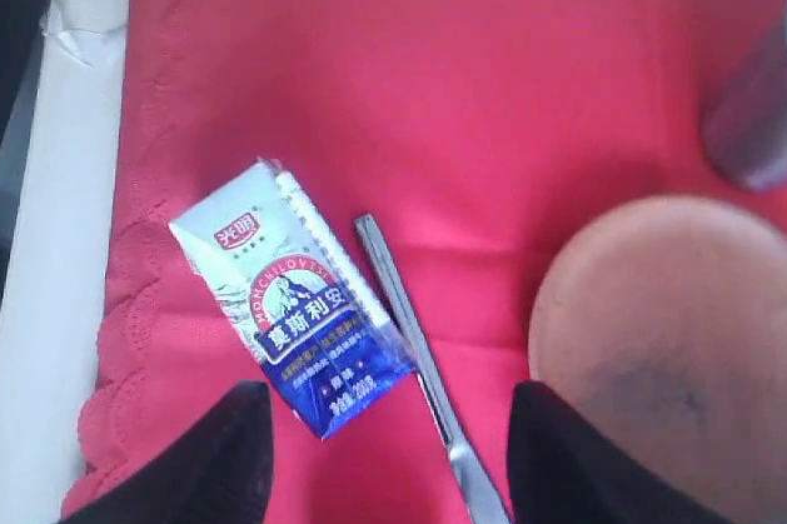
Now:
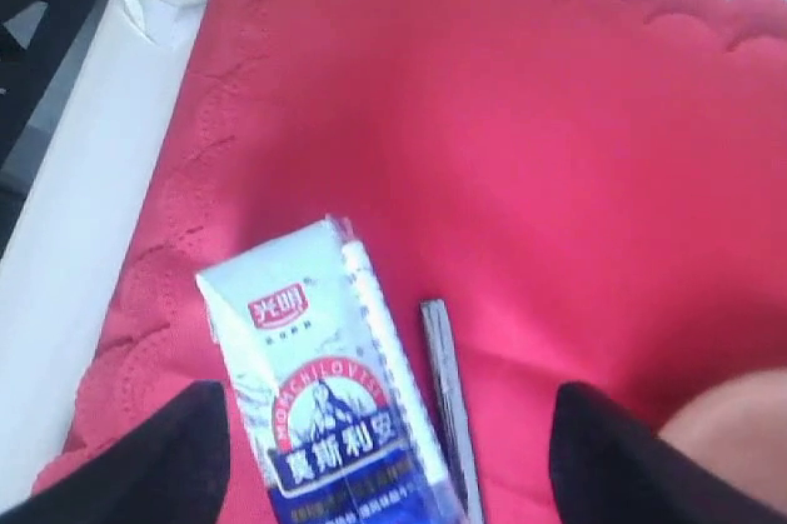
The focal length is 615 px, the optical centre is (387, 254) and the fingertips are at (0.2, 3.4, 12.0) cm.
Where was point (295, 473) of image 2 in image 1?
[277, 342]
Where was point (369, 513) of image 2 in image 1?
[336, 355]
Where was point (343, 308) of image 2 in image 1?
[286, 221]
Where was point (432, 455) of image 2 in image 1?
[375, 308]
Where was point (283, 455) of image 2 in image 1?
[265, 334]
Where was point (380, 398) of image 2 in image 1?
[328, 278]
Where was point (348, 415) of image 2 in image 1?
[307, 294]
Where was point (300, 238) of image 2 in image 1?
[242, 179]
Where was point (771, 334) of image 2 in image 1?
[629, 182]
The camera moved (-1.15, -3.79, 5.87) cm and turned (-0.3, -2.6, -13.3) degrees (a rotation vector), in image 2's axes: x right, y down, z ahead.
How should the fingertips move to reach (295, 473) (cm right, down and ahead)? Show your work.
In image 1: (277, 342)
Lens distortion: small
Without the rotation = (277, 342) rotated by (0.3, 2.6, 13.3) degrees = (289, 314)
Shift in y = 314 - 473 = -159 px
Pixels from centre = 314 - 254 = 60 px
Depth = (focal length · move down - pixels from centre · move ahead) / shift = (615 · (-3.79) - 60 · 5.87) / (-159) = (-2330.85 - 352.2) / (-159) = -2683.05 / (-159) = 16.9 cm
Right of the camera = (x - centre x) · depth / focal length = (295 - 387) · 16.9 / 615 = -2.5 cm
Down from the camera = (y - centre y) · depth / focal length = (473 - 254) · 16.9 / 615 = 6.0 cm
From the fingertips = (right, down, depth) - fingertips = (-2.5, 6.0, 16.9) - (0.2, 3.4, 12.0) = (-2.7, 2.6, 4.9) cm
Would closing now pinch that exact spot? no
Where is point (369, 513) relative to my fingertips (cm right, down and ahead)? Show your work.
In image 1: (336, 355)
Lens distortion: small
Without the rotation = (336, 355) rotated by (0.3, 2.6, 13.3) degrees = (342, 340)
Shift in y = 340 - 513 = -173 px
Pixels from centre = 340 - 254 = 86 px
Depth = (focal length · move down - pixels from centre · move ahead) / shift = (615 · (-3.79) - 86 · 5.87) / (-173) = (-2330.85 - 504.82) / (-173) = -2835.67 / (-173) = 16.4 cm
Right of the camera = (x - centre x) · depth / focal length = (369 - 387) · 16.4 / 615 = -0.5 cm
Down from the camera = (y - centre y) · depth / focal length = (513 - 254) · 16.4 / 615 = 6.9 cm
From the fingertips = (right, down, depth) - fingertips = (-0.5, 6.9, 16.4) - (0.2, 3.4, 12.0) = (-0.7, 3.5, 4.4) cm
Would closing now pinch that exact spot? no
